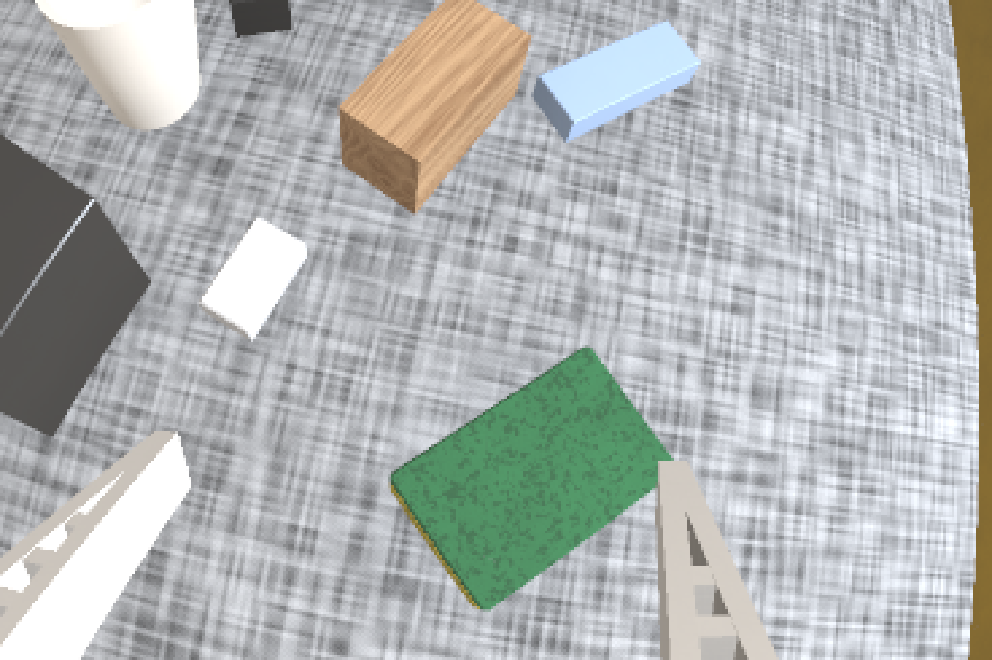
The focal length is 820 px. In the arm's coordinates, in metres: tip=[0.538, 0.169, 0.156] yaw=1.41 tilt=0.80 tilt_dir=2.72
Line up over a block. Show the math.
Block: pixel (254, 278)
Going straight down, the gripper lands at: (397, 544)
Offset right in the picture ≈ -0.071 m
Offset up in the picture ≈ 0.102 m
Picture right, in the arm's axes = (cos(yaw), sin(yaw)) = (cos(1.41), sin(1.41)) = (0.160, 0.987)
Picture up, in the arm's axes = (-sin(yaw), cos(yaw)) = (-0.987, 0.160)
Move = offset right * picture right + offset up * picture up = -0.071 * (0.160, 0.987) + 0.102 * (-0.987, 0.160) = (-0.112, -0.054) m
Target = tip + move = (0.538, 0.169) + (-0.112, -0.054) = (0.426, 0.115) m
Distance to move = sqrt((-0.112)^2 + (-0.054)^2) = 0.124 m
Already lined up (within 0.02 m)? 0.124 >= 0.02, so no
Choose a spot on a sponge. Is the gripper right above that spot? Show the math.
Sponge: pixel (529, 478)
Going straight down, the gripper lands at: (397, 544)
Offset right in the picture ≈ 0.048 m
Offset up in the picture ≈ 0.028 m
Picture right, in the arm's axes = (cos(yaw), sin(yaw)) = (cos(1.41), sin(1.41)) = (0.160, 0.987)
Picture up, in the arm's axes = (-sin(yaw), cos(yaw)) = (-0.987, 0.160)
Move = offset right * picture right + offset up * picture up = 0.048 * (0.160, 0.987) + 0.028 * (-0.987, 0.160) = (-0.020, 0.052) m
Target = tip + move = (0.538, 0.169) + (-0.020, 0.052) = (0.518, 0.221) m
Distance to move = sqrt((-0.020)^2 + 0.052^2) = 0.056 m
Lined up (within 0.02 m)? 0.056 >= 0.02, so no
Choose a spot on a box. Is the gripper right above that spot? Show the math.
Box: pixel (9, 284)
Going straight down, the gripper lands at: (397, 544)
Offset right in the picture ≈ -0.147 m
Offset up in the picture ≈ 0.063 m
Picture right, in the arm's axes = (cos(yaw), sin(yaw)) = (cos(1.41), sin(1.41)) = (0.160, 0.987)
Picture up, in the arm's axes = (-sin(yaw), cos(yaw)) = (-0.987, 0.160)
Move = offset right * picture right + offset up * picture up = -0.147 * (0.160, 0.987) + 0.063 * (-0.987, 0.160) = (-0.086, -0.135) m
Target = tip + move = (0.538, 0.169) + (-0.086, -0.135) = (0.452, 0.034) m
Distance to move = sqrt((-0.086)^2 + (-0.135)^2) = 0.160 m
Lined up (within 0.02 m)? 0.160 >= 0.02, so no
